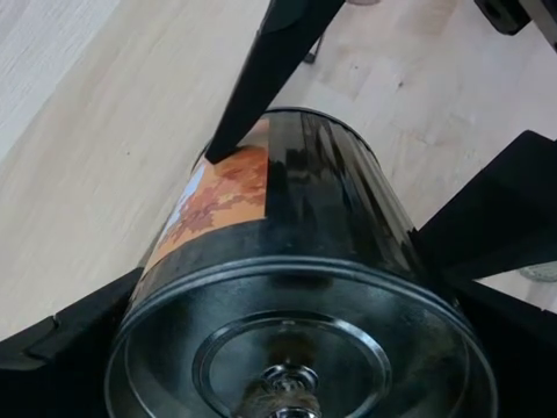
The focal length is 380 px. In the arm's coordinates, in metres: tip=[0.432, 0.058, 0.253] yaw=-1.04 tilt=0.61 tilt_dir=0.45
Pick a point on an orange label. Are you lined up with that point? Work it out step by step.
Orange label: pixel (217, 199)
Where the gripper would land if lowered straight down: (279, 278)
Error right in the image ≈ -0.016 m
Error up in the image ≈ 0.015 m
Image right, in the arm's axes = (cos(yaw), sin(yaw)) = (cos(-1.04), sin(-1.04)) = (0.506, -0.862)
Image up, in the arm's axes = (-sin(yaw), cos(yaw)) = (0.862, 0.506)
Move = error right * image right + error up * image up = -0.016 * (0.506, -0.862) + 0.015 * (0.862, 0.506) = (0.005, 0.021) m
New position = tip + move = (0.432, 0.058) + (0.005, 0.021) = (0.437, 0.079) m
Distance to move = sqrt(0.005^2 + 0.021^2) = 0.022 m
Lined up (within 0.02 m)? 0.022 >= 0.02, so no
